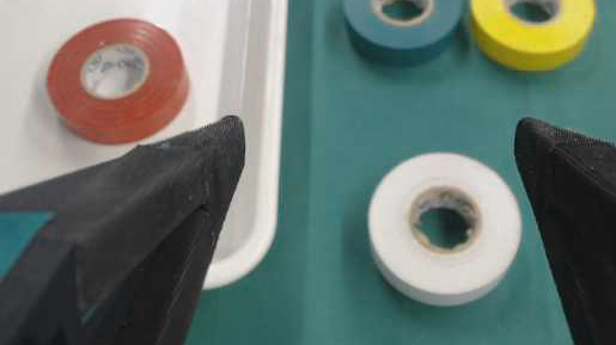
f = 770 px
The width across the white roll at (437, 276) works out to 0.077 m.
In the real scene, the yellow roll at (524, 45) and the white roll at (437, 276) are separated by 0.152 m, point to point.
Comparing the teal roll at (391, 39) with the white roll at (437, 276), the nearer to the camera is the white roll.
